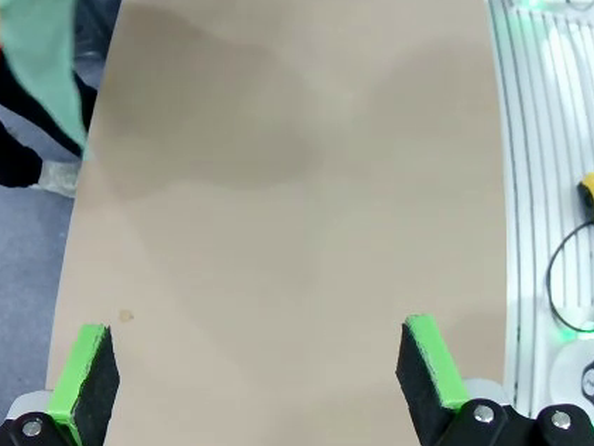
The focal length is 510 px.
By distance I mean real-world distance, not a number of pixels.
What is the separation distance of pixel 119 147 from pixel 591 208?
789mm

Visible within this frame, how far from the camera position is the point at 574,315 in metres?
0.77

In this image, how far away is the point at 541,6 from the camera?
0.91 meters

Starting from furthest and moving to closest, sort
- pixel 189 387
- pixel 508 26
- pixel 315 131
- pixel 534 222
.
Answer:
1. pixel 508 26
2. pixel 534 222
3. pixel 315 131
4. pixel 189 387

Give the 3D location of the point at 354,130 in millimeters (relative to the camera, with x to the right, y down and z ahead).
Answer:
(81, -127, 700)

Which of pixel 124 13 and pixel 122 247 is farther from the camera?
pixel 124 13

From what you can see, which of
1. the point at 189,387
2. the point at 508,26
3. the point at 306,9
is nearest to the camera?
the point at 189,387

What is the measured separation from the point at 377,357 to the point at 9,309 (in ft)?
4.56

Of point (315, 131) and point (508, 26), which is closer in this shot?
point (315, 131)

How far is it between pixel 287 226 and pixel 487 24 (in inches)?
18.26

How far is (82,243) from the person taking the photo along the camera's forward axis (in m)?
0.66

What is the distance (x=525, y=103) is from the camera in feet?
2.85

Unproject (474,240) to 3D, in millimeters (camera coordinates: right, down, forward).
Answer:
(240, 26, 665)

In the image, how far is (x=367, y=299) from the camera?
64.5 centimetres

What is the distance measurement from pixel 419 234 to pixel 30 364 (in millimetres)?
1386

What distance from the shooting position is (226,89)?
714mm

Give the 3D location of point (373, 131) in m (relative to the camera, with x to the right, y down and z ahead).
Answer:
(0.107, -0.125, 0.701)

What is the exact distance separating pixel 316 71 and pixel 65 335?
0.51 meters

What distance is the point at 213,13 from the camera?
29.44 inches

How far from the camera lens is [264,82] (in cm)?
71.7

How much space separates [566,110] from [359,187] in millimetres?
498

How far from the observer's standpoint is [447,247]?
66.2 centimetres
